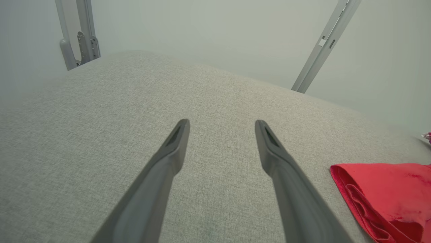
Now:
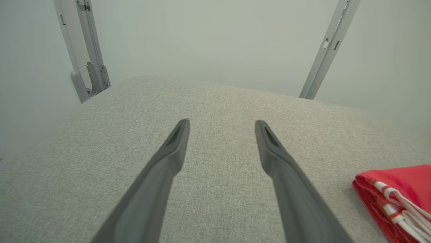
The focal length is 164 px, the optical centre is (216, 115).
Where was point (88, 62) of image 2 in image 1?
[79, 32]
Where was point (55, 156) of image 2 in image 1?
[39, 114]
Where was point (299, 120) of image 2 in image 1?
[287, 108]
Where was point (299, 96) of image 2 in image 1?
[292, 88]
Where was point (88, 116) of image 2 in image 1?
[76, 81]
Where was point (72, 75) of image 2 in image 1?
[61, 43]
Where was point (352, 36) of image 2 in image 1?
[348, 36]
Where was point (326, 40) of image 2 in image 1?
[323, 38]
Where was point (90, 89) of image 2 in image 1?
[79, 61]
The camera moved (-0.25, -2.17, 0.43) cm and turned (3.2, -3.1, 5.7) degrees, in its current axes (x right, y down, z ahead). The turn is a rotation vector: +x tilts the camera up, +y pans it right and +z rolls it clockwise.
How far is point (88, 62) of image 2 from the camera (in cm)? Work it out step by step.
In image 1: (79, 32)
Lens distortion: too large to triangulate
Depth by eye ~ 78.2 cm
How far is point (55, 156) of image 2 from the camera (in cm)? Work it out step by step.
In image 1: (39, 114)
Lens distortion: too large to triangulate
Depth by eye ~ 21.4 cm
